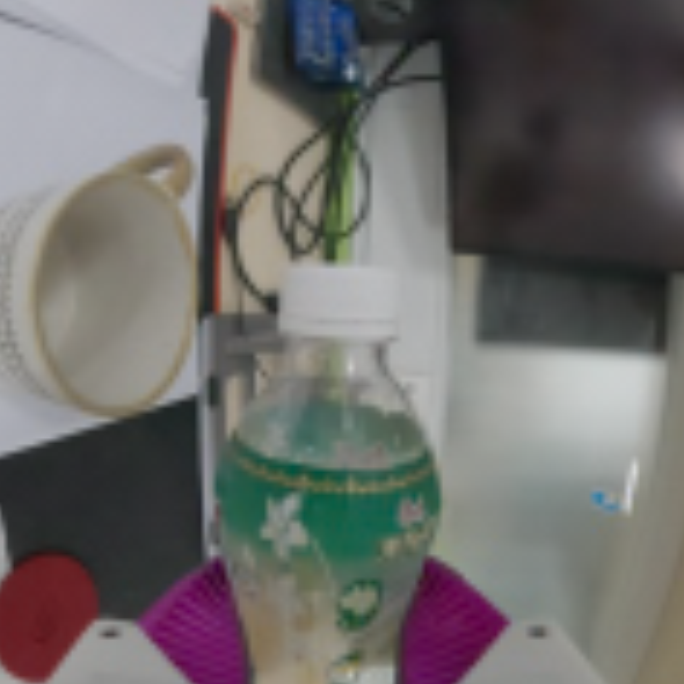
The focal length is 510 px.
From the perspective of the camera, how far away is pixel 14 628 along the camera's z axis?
0.192 metres

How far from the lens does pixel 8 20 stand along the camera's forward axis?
0.162 m

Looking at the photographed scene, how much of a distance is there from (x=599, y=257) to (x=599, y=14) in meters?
0.240

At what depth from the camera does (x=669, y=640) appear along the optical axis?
1.349ft

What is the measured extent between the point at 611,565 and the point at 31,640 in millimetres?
597

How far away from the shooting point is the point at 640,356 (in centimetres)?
49.8

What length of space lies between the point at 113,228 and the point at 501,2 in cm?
41.0

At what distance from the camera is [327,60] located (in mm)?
428

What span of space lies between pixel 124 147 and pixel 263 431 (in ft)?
0.744

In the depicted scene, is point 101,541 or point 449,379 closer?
point 101,541

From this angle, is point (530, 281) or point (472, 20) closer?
point (472, 20)

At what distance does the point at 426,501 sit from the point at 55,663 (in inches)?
10.45

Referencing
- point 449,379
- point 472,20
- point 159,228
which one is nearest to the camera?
point 159,228

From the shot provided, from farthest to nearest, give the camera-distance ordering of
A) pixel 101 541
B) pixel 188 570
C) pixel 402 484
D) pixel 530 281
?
pixel 530 281 → pixel 188 570 → pixel 101 541 → pixel 402 484

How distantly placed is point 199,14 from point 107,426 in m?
0.292

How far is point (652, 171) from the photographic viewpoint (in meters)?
0.389

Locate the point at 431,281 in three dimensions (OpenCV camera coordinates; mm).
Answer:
(97, -66, 541)

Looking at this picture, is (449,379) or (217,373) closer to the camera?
(217,373)

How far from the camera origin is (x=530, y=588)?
1.795 feet

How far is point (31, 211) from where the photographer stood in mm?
138

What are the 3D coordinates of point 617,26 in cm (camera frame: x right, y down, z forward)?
(26.0, -29.2, 34.6)

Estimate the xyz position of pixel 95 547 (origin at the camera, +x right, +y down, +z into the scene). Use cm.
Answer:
(-14.7, 12.5, 26.2)

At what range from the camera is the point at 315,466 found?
0.099m
